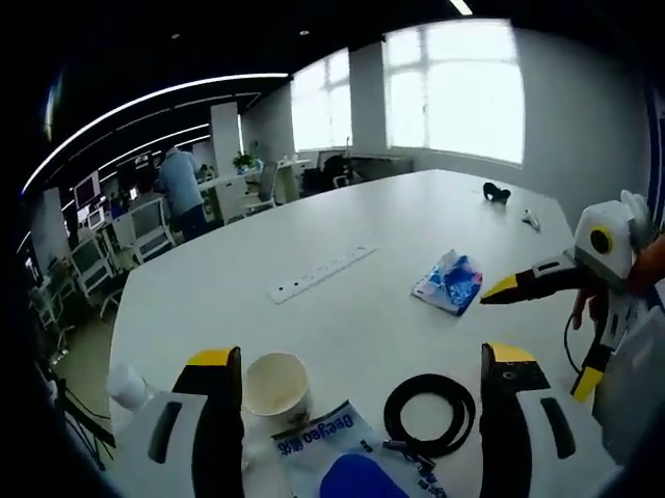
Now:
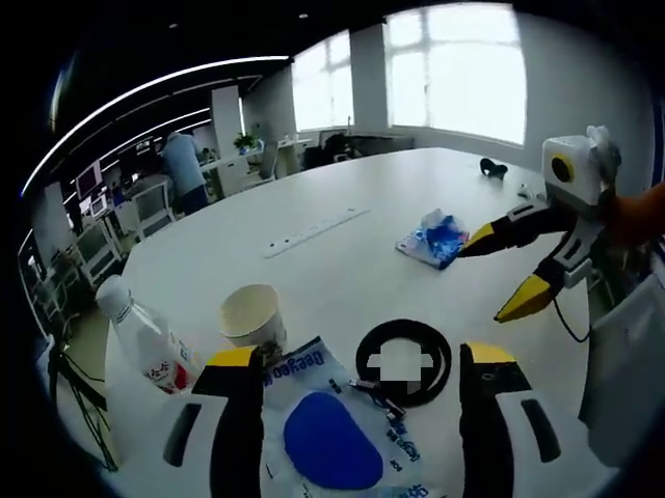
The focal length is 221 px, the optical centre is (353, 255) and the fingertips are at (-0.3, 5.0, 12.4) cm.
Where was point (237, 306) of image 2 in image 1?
[259, 377]
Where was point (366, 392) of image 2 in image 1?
[397, 450]
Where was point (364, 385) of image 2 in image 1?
[396, 445]
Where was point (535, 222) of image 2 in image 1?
[558, 279]
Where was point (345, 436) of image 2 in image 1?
[381, 491]
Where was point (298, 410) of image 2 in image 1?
[332, 471]
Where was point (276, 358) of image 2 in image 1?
[305, 423]
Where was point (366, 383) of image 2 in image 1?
[398, 442]
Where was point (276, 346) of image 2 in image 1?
[305, 414]
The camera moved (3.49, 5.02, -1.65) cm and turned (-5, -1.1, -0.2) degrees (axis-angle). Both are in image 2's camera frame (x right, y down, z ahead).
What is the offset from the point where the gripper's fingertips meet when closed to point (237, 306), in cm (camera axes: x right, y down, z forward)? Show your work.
In image 1: (259, 377)
Lens distortion: too large to triangulate
Estimated depth ≈ 21.2 cm
Right of the camera ≈ -12.7 cm
Down from the camera ≈ 5.6 cm
From the fingertips = (right, down, depth) - fingertips = (-12.7, 5.6, 21.2) - (-0.3, 5.0, 12.4) = (-12.4, 0.6, 8.8) cm
Would the fingertips close on that exact spot? no
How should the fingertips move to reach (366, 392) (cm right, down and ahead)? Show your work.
In image 1: (397, 450)
Lens distortion: too large to triangulate
Estimated depth ≈ 18.8 cm
Right of the camera ≈ 1.3 cm
Down from the camera ≈ 13.6 cm
From the fingertips = (right, down, depth) - fingertips = (1.3, 13.6, 18.8) - (-0.3, 5.0, 12.4) = (1.6, 8.6, 6.4) cm
Would the fingertips close on that exact spot? no
